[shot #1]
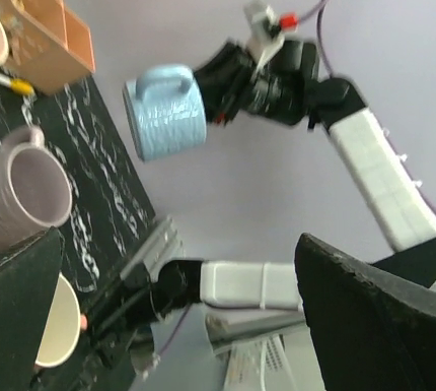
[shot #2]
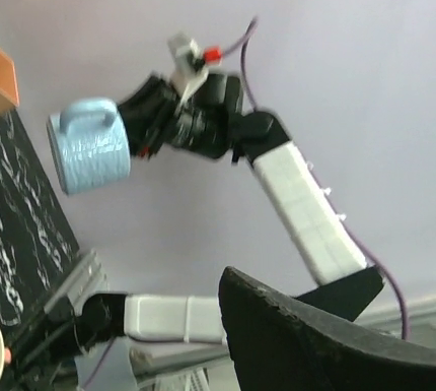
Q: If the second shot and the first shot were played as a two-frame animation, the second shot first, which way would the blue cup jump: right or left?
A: Right.
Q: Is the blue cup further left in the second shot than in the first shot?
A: Yes.
